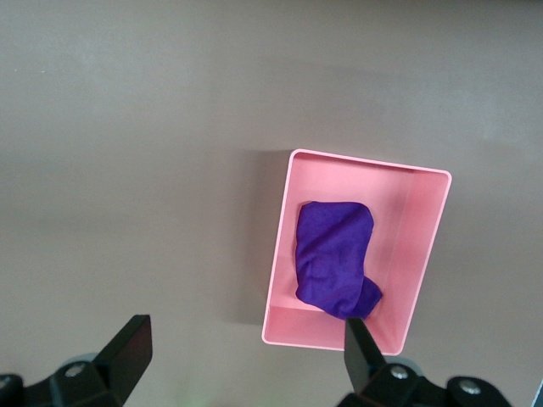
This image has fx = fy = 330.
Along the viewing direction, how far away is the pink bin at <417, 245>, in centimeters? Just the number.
53.9

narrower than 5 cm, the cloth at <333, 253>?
no

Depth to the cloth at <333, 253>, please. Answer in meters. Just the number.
0.585

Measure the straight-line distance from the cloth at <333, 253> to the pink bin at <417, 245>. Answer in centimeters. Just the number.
13.9

